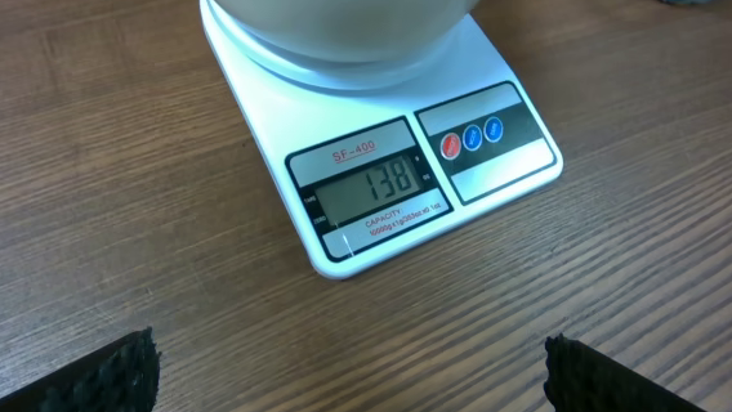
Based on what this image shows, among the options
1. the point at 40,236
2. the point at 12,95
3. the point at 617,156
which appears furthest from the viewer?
the point at 617,156

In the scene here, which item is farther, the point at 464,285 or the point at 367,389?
the point at 464,285

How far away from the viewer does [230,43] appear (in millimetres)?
213

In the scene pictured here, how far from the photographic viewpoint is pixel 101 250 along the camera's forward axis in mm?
184

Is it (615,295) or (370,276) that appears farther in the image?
(615,295)

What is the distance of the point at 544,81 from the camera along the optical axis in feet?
0.916

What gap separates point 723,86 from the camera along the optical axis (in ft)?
1.025

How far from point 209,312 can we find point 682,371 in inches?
9.37

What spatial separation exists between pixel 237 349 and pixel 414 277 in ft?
0.289

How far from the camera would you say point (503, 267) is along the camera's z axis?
0.218 m

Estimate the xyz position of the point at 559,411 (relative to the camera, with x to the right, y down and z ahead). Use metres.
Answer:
(0.044, 0.047, 0.094)

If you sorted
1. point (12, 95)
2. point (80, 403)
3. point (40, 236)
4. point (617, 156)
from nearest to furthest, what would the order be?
point (80, 403) < point (40, 236) < point (12, 95) < point (617, 156)

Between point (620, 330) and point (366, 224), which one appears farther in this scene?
point (620, 330)

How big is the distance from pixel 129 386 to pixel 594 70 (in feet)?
1.062

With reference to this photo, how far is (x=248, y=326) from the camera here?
18.3 cm

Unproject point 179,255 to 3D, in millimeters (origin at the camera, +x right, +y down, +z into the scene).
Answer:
(-85, 23, 190)

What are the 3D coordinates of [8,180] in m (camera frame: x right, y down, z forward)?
(-0.164, -0.012, 0.189)

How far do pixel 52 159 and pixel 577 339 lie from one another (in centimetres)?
27.3

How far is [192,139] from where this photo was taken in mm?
214

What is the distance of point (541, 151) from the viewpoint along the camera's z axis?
23.1 cm

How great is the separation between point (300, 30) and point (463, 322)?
150 mm

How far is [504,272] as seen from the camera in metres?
0.217

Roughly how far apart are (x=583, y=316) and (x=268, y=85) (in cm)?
19.9
